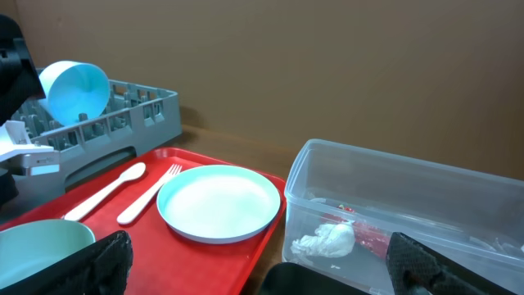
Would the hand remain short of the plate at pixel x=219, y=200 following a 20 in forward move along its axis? Nope
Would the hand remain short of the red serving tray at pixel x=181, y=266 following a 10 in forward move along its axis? Nope
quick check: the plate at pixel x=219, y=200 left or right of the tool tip left
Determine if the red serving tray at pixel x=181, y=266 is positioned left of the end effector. Yep
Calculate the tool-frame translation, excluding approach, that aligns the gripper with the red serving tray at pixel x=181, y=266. 3.6 in left, 7.1 in down
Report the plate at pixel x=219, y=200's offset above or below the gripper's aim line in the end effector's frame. 7.1 in down
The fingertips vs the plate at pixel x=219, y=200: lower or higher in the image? Lower
